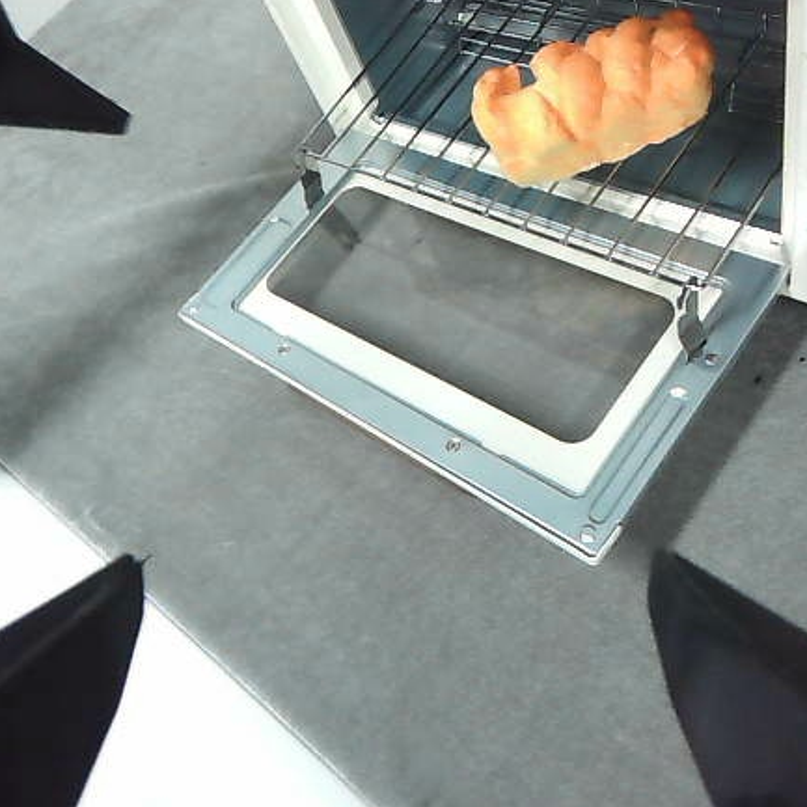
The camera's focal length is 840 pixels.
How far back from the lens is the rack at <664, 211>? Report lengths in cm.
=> 40.7
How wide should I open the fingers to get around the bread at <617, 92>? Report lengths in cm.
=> 5.3
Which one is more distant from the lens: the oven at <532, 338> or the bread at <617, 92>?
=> oven
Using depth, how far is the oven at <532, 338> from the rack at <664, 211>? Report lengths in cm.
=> 9.6
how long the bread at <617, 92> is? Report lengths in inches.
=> 4.0
